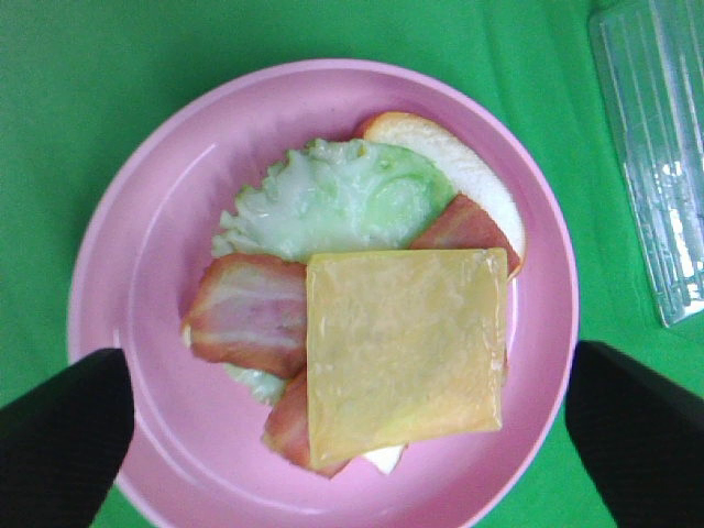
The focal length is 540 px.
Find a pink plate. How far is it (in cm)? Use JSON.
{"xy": [199, 468], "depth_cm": 22.4}
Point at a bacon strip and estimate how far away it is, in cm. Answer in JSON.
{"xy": [284, 437], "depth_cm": 20.7}
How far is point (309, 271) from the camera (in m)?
0.20
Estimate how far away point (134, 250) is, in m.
0.20
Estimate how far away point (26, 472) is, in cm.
8.3
